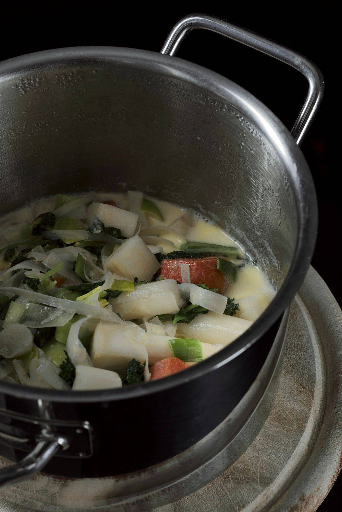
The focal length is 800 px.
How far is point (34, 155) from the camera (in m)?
0.53
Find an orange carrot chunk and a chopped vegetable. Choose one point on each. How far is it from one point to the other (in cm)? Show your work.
Orange carrot chunk: pixel (196, 272), depth ≈ 50.8 cm
Chopped vegetable: pixel (214, 328), depth ≈ 48.2 cm
Difference across the image ≈ 3.5 cm
Depth difference = 50.8 − 48.2 = 2.6 cm
Distance = √(difference across the image² + depth difference²) = √(3.5² + 2.6²) = 4.4 cm
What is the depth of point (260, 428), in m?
0.46
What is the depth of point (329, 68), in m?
0.71
